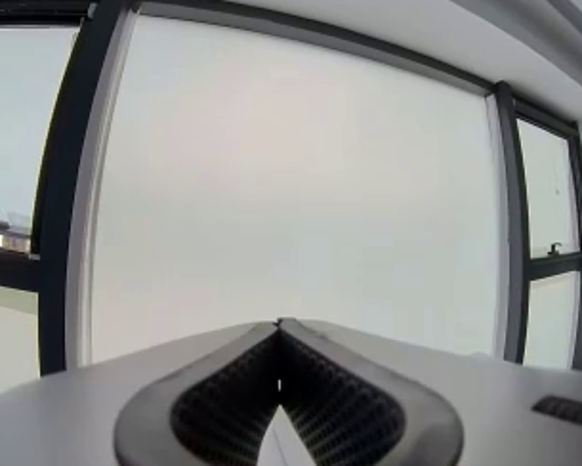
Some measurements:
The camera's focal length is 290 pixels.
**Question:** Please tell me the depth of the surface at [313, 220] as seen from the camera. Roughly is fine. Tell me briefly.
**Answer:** About 872 millimetres from the camera.

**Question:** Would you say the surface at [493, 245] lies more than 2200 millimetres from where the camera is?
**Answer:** nope

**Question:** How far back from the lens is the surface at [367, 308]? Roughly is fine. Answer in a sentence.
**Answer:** It's 930 millimetres away.

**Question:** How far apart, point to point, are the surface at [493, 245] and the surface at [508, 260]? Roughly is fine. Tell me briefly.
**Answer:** approx 109 millimetres

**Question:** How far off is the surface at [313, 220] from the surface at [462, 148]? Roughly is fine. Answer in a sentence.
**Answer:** My estimate is 765 millimetres.

